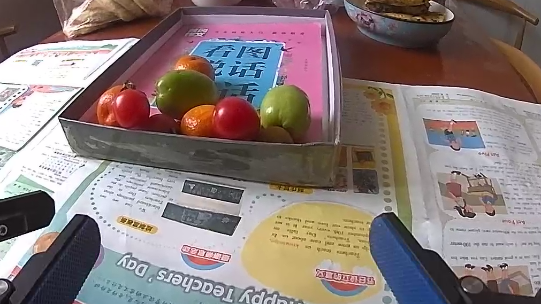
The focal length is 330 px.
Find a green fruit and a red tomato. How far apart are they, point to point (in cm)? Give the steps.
Green fruit: at (286, 108), depth ≈ 23.1 cm
Red tomato: at (235, 117), depth ≈ 21.3 cm
Gap in the image plane ≈ 3.7 cm
Depth gap = 23.1 − 21.3 = 1.8 cm
Distance = √(gap in the image plane² + depth gap²) = √(3.7² + 1.8²) = 4.1 cm
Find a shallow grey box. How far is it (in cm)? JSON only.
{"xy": [289, 163], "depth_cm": 21.5}
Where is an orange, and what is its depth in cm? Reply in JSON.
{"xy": [197, 122], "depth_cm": 23.4}
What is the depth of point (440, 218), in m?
0.190
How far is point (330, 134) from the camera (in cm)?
26.0
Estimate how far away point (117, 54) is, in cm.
45.5
